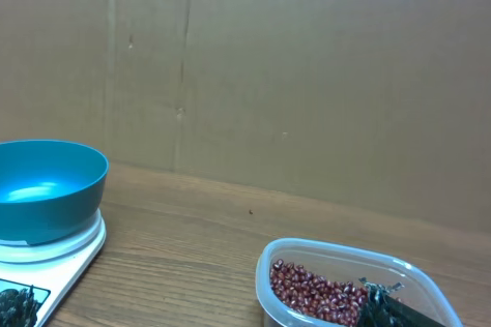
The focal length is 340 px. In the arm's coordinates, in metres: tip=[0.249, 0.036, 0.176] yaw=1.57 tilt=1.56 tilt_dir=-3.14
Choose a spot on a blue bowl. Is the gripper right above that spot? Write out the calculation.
Blue bowl: at (21, 186)
Going straight down, the gripper lands: below the picture
Offset right in the picture ≈ -0.215 m
Offset up in the picture ≈ 0.312 m
Picture right, in the arm's axes = (cos(yaw), sin(yaw)) = (cos(1.57), sin(1.57)) = (0.001, 1.000)
Picture up, in the arm's axes = (-sin(yaw), cos(yaw)) = (-1.000, 0.001)
Move = offset right × picture right + offset up × picture up = -0.215 × (0.001, 1.000) + 0.312 × (-1.000, 0.001) = (-0.312, -0.215) m
Goal = tip + move = (0.249, 0.036) + (-0.312, -0.215) = (-0.063, -0.179) m
Distance to move = √((-0.312)² + (-0.215)²) = 0.379 m
Lined up (within 0.02 m)? 0.379 ≥ 0.02, so no
